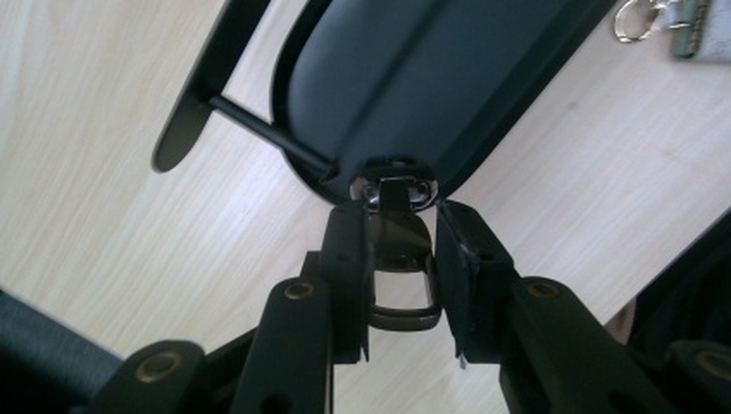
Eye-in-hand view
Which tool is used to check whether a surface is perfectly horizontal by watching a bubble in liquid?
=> A spirit level is used to check that a surface is horizontal.
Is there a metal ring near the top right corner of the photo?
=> Yes, a metal ring is visible near the top right corner.
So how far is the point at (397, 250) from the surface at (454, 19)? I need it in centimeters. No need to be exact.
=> Best guess: 21 centimeters.
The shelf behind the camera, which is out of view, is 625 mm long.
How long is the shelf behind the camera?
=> The shelf is 625 mm long.
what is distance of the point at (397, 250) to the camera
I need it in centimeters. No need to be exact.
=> 12 centimeters from the camera.
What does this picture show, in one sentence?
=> A black two-fingered gripper is around a dark, shiny object with a loop, next to a black tray-like item with a rounded end.
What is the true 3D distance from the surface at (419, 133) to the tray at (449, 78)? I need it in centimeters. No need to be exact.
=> The distance is about 4 centimeters.
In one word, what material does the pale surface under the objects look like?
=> Wood
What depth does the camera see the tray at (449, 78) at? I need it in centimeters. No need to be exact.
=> Looks like 27 centimeters.
